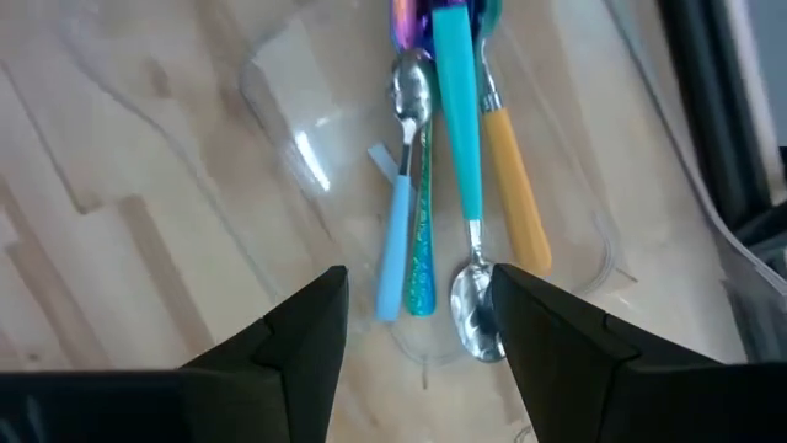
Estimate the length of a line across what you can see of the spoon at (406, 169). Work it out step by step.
Real size ~ 15.3 cm
Opposite edges: (397, 317), (414, 49)
Size in pixels = sqrt((414 - 397)**2 + (317 - 49)**2) = 269 px
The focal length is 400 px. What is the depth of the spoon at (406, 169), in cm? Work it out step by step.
Distance = focal length * real size / size in pixels = 400 * 15.3 / 269 = 22.8 cm
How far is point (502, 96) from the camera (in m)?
0.23
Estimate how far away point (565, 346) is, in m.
0.08
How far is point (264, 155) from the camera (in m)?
0.24
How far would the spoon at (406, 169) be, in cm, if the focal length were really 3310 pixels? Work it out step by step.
Distance = focal length * real size / size in pixels = 3310 * 15.3 / 269 = 188.3 cm
